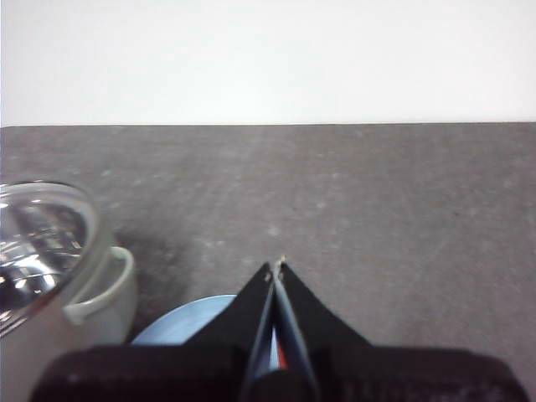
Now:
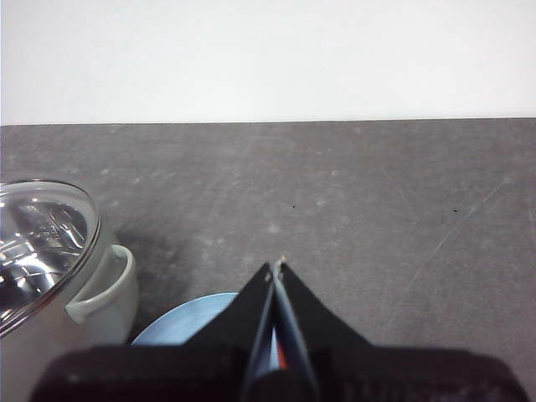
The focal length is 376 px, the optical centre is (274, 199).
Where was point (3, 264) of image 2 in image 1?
[3, 265]
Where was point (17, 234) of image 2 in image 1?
[17, 235]
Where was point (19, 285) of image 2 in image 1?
[18, 286]
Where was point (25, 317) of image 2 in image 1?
[24, 319]
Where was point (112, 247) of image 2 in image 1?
[112, 249]
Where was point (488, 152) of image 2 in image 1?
[489, 155]
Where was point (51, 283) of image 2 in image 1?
[51, 284]
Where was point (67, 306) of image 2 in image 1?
[66, 308]
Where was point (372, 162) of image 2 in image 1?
[372, 164]
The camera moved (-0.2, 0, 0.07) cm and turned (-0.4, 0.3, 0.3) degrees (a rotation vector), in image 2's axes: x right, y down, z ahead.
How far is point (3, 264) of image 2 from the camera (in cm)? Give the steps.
In image 1: (3, 265)
Lens distortion: small
With the camera's turn undone = (3, 265) rotated by (0.4, -0.3, -0.3) degrees = (1, 264)
Shift in x = 1 - 3 = -2 px, too small to triangulate
Estimated depth ≈ 43.2 cm
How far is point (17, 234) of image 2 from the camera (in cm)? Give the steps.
In image 1: (17, 235)
Lens distortion: small
With the camera's turn undone = (17, 235) rotated by (0.4, -0.3, -0.3) degrees = (14, 234)
Shift in x = 14 - 17 = -3 px, too small to triangulate
Estimated depth ≈ 42.9 cm
